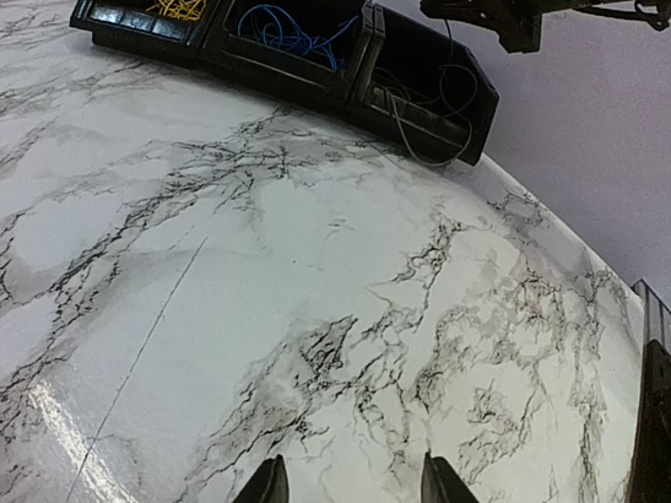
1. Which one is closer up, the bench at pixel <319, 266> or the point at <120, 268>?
point at <120, 268>
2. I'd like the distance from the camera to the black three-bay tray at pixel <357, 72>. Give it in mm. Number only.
299
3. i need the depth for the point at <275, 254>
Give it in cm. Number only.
21.8
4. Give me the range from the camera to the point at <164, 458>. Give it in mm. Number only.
131
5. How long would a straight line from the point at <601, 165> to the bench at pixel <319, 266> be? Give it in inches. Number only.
14.5
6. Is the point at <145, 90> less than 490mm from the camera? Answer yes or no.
Yes
